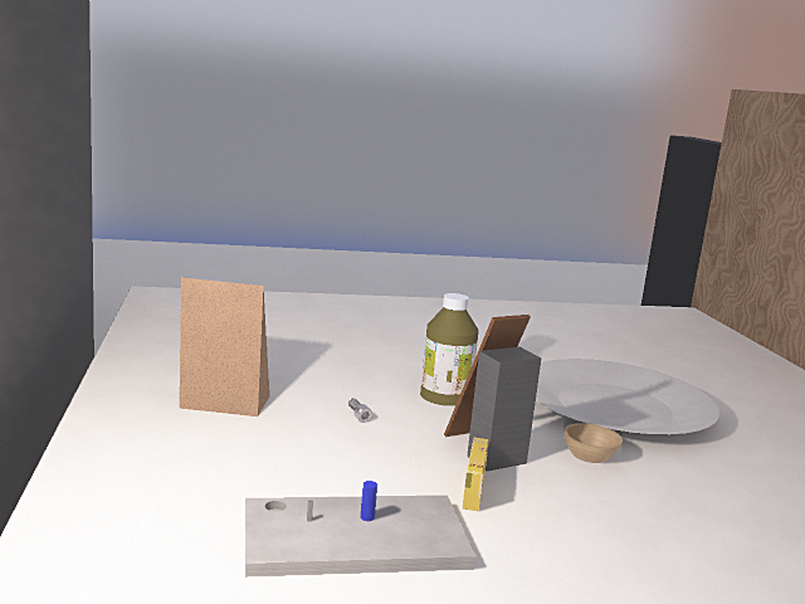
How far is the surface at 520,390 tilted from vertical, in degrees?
0
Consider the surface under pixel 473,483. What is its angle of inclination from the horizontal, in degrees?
90
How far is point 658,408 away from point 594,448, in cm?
21.8
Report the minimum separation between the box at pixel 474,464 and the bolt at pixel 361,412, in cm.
14.7
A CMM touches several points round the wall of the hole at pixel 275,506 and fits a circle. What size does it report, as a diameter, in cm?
1.9
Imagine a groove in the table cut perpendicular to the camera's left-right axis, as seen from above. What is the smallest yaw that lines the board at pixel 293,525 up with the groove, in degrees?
78
